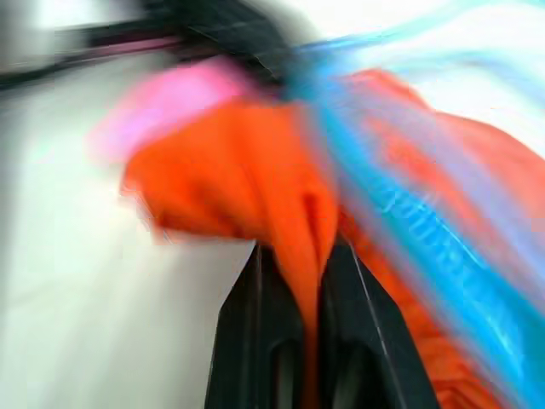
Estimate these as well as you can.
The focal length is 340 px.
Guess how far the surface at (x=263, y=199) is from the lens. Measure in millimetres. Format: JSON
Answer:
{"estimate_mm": 70}
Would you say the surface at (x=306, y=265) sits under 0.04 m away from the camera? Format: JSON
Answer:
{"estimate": false}
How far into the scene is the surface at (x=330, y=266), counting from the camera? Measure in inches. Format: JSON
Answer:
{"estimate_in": 2.6}
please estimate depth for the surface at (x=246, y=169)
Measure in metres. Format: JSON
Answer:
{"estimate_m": 0.075}
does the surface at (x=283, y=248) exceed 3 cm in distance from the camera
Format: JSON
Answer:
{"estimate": true}
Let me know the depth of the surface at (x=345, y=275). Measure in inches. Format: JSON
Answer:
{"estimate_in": 2.5}
